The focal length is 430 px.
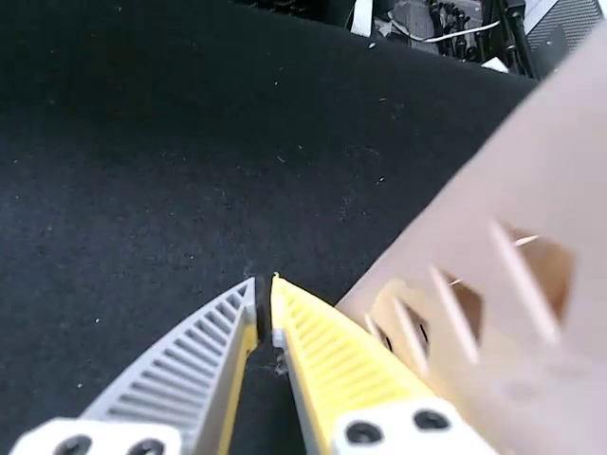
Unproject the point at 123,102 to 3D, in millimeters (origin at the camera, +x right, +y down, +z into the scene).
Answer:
(-74, -53, 191)

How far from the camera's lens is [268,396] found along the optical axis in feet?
0.501

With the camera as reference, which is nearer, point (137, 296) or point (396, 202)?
point (137, 296)

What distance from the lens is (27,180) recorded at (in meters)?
0.168

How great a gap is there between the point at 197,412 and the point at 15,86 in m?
0.173

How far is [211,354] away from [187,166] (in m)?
0.106

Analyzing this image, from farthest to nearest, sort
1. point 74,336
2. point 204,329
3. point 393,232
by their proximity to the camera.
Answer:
point 393,232, point 74,336, point 204,329

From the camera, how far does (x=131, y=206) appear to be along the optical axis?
171 millimetres

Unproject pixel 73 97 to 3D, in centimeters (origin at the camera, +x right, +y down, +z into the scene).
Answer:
(-9.5, -5.4, 18.8)

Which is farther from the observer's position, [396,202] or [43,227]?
[396,202]

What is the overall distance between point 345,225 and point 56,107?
133mm

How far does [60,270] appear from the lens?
6.17 inches

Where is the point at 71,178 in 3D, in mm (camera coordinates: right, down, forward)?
(-87, -17, 172)

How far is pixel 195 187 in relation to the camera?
180 mm

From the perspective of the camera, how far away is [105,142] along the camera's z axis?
7.11 inches

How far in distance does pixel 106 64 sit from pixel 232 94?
58 millimetres

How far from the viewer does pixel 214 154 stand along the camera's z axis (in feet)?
0.617

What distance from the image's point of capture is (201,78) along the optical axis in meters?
0.204

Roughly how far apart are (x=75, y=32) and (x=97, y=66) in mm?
23

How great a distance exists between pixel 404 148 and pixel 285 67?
71mm

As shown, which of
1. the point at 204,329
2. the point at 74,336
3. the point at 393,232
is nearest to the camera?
the point at 204,329

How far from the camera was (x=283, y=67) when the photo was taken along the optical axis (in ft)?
0.706

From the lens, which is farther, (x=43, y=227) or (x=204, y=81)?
(x=204, y=81)
